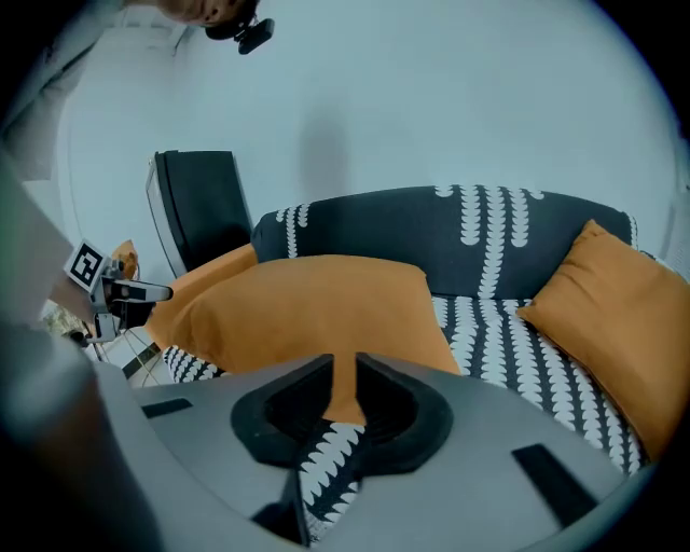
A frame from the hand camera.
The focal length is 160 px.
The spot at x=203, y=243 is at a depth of 23.2 inches.
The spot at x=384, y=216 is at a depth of 17.7 inches.
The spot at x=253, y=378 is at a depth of 2.6 inches.
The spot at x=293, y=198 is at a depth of 25.2 inches.
